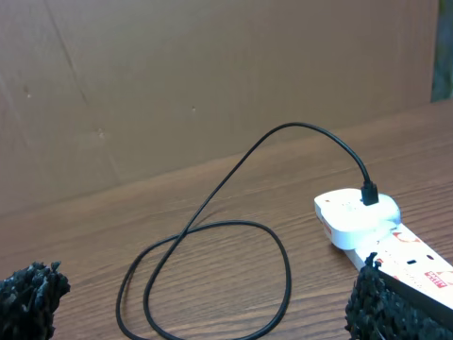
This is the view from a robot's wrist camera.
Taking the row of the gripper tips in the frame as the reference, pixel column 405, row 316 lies below it.
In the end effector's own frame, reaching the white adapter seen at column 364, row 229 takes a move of 147 millimeters to the right, 100 millimeters down and 166 millimeters forward.
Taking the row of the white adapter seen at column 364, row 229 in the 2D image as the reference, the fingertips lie below it.
